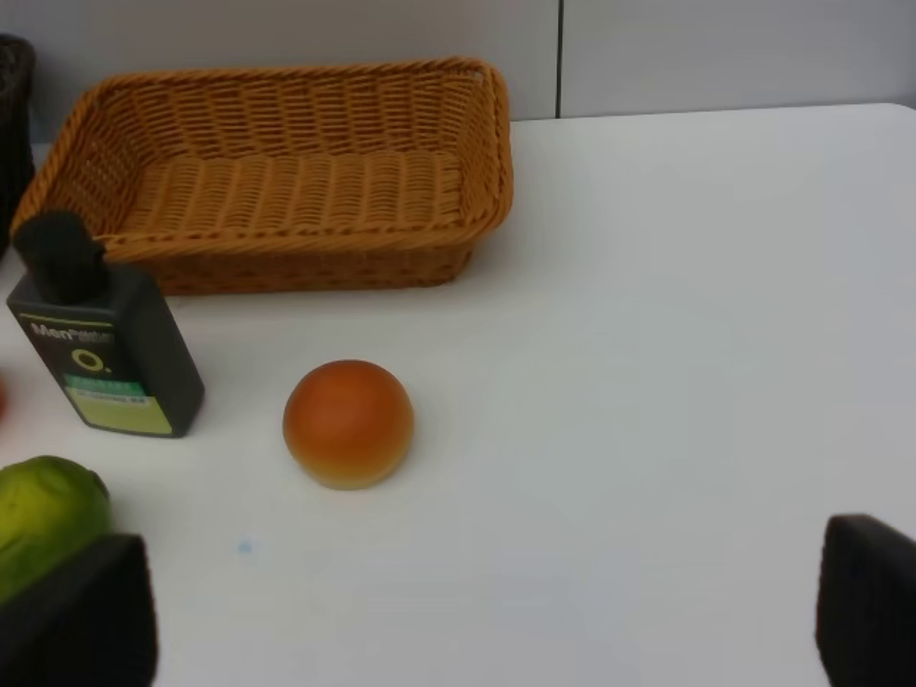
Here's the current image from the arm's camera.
Euclidean the tan basket at x=364, y=175–the red-yellow fruit at x=348, y=418:
26.1cm
the red-yellow fruit at x=348, y=418 grip opening:
6.4cm
farther from camera (the tan basket vs the red-yellow fruit at x=348, y=418):
The tan basket
the tan basket length estimate:
28.6cm
